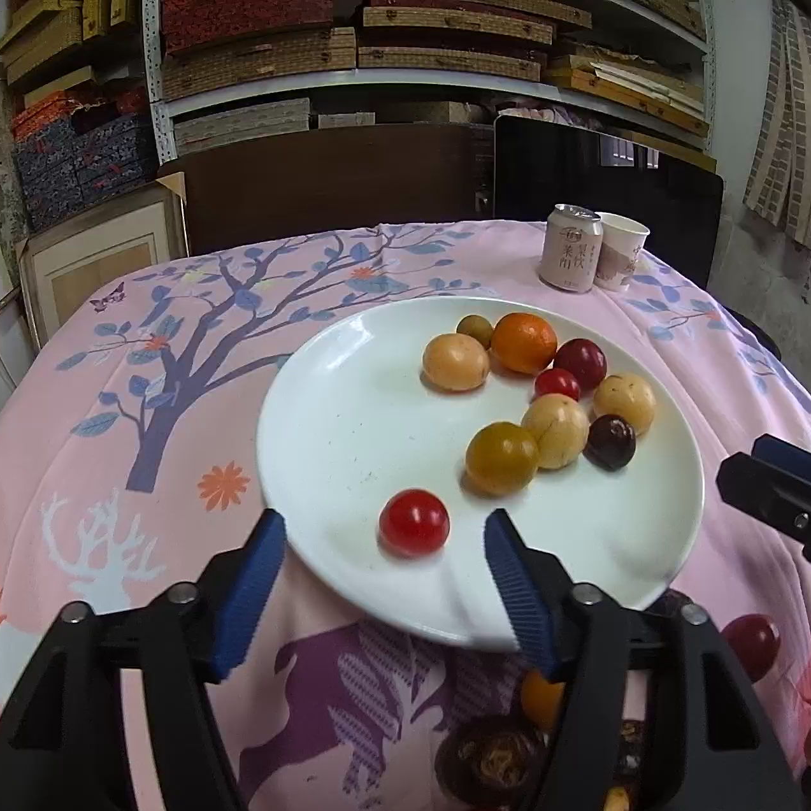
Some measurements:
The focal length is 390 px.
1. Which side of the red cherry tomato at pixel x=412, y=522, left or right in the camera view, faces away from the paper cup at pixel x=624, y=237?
left
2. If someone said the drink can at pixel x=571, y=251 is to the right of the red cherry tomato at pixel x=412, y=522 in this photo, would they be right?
yes
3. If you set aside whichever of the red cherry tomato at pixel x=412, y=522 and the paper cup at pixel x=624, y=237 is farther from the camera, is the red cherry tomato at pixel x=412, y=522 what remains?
yes
